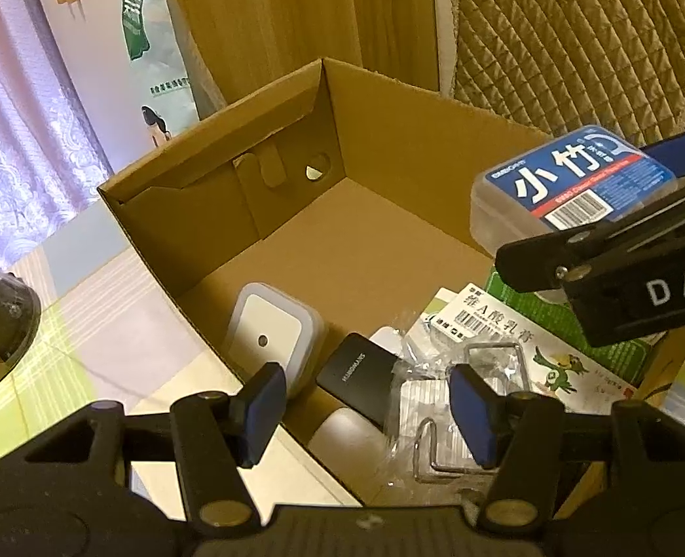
> How much extra distance from the camera does the spot at (351, 402) have compared with the spot at (624, 230)?
14.9 cm
> The spot at (558, 447) further away than the spot at (410, 208)? Reply YES or NO.
NO
> What is the distance between the camera and the spot at (210, 175)?
35.4 cm
